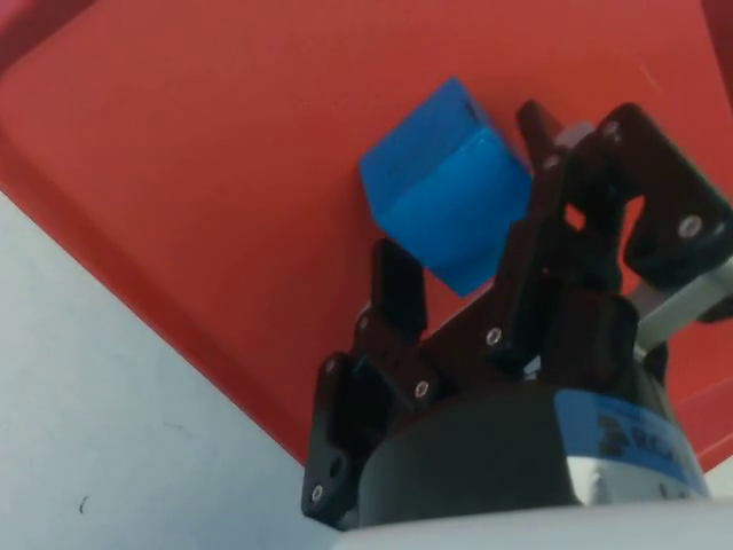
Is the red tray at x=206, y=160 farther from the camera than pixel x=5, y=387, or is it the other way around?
pixel x=5, y=387
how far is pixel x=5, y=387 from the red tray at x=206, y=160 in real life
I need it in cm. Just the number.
15.4
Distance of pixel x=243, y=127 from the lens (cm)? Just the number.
26.2
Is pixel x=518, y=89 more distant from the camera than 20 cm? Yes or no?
Yes.
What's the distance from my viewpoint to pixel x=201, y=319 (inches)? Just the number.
12.3
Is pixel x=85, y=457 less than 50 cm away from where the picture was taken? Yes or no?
Yes.
